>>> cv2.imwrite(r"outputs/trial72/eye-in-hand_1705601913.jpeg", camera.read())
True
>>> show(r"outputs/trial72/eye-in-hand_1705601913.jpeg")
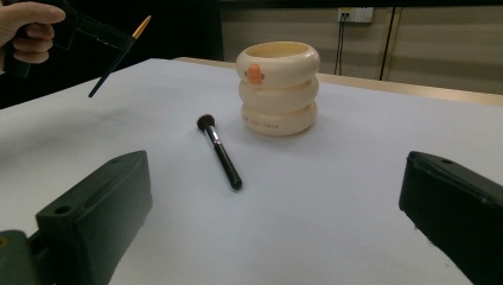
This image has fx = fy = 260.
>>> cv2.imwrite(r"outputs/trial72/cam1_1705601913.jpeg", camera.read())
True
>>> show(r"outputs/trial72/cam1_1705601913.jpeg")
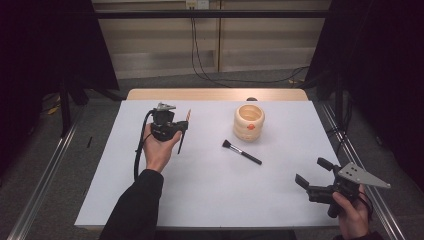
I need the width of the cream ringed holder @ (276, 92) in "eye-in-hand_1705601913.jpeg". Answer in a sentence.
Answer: It measures about 3.8 inches.
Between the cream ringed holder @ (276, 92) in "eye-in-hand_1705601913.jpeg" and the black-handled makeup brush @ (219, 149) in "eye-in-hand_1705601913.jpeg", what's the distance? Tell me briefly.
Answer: About 3.7 inches.
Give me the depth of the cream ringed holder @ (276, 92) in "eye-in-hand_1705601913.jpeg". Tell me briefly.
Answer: Approximately 11.6 inches.
